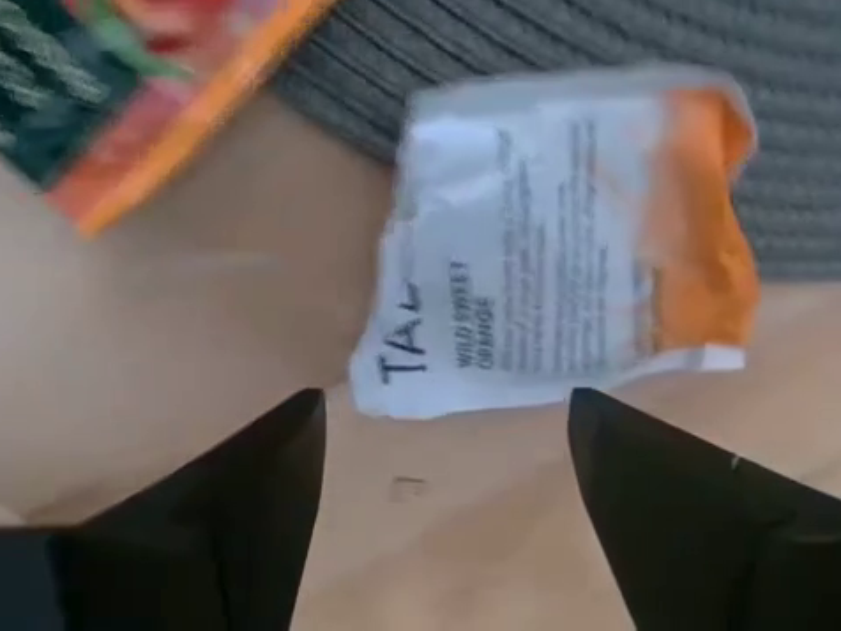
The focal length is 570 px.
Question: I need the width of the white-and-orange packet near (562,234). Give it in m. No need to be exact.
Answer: 0.07 meters

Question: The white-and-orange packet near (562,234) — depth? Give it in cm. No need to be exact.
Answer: 10 centimeters

